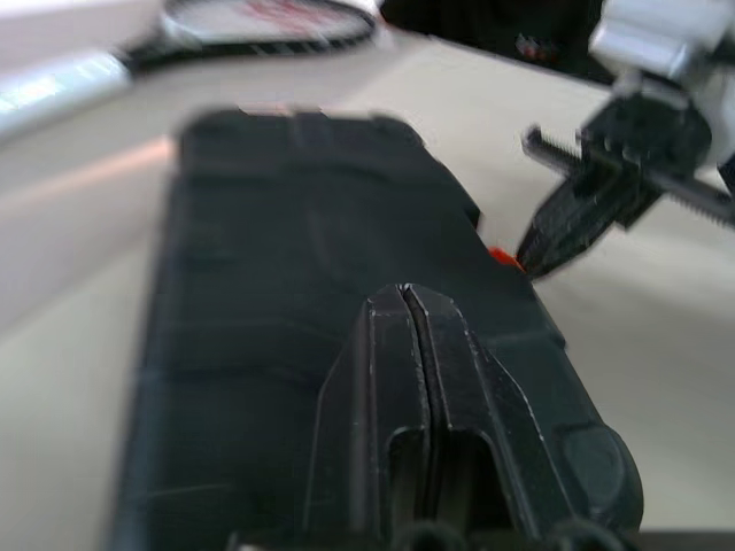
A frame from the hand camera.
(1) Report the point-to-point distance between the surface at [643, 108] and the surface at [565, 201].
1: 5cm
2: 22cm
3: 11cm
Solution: 1: 5cm
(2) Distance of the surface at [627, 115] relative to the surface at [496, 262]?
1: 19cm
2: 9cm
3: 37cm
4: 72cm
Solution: 2: 9cm
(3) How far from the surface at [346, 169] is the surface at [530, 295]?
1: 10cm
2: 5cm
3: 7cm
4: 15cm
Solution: 1: 10cm
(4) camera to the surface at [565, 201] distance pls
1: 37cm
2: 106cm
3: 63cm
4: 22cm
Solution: 4: 22cm
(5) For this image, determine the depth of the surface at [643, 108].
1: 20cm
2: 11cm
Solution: 1: 20cm
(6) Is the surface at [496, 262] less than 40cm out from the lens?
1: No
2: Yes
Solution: 2: Yes
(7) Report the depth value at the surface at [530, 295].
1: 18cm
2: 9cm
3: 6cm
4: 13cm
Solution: 1: 18cm
